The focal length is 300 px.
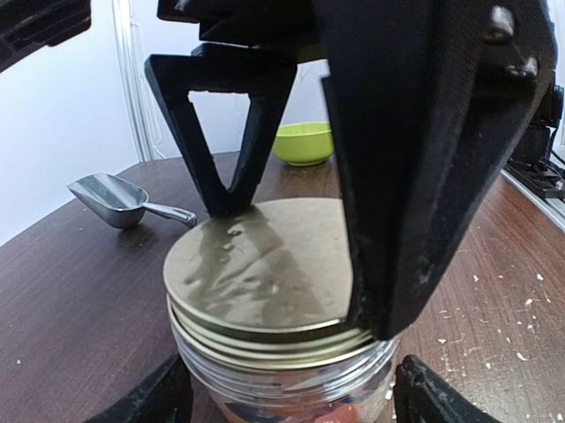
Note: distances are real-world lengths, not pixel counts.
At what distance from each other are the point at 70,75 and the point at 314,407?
690 millimetres

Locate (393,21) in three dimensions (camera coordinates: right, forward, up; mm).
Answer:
(11, 25, 21)

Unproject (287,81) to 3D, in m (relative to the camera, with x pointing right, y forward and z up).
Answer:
(-0.001, 0.123, 0.062)

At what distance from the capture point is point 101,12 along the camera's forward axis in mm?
491

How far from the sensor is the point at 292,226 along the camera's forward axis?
101 mm

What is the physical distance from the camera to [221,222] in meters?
0.112

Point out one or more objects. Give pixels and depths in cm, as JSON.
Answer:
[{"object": "gold lid", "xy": [265, 264], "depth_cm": 8.0}]

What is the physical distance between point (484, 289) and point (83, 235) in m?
0.398

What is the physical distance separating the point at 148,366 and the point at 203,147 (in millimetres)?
117

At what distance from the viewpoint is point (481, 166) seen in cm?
4.9

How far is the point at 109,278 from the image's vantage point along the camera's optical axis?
0.699 ft

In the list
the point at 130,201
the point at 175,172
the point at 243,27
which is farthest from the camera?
the point at 175,172

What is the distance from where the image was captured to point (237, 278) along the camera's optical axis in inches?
2.99

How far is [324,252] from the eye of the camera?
0.082 metres

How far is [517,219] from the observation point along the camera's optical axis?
0.227 meters

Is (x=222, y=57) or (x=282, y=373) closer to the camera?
(x=282, y=373)

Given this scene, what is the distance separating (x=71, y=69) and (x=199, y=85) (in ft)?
1.972

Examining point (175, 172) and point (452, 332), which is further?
point (175, 172)
